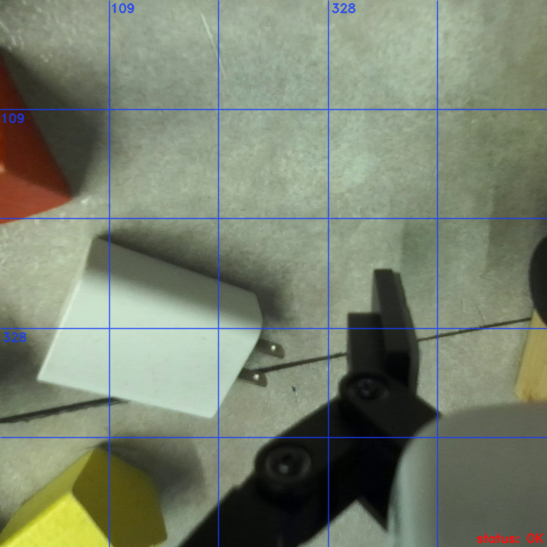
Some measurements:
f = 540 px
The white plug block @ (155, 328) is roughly 5.2 centimetres across.
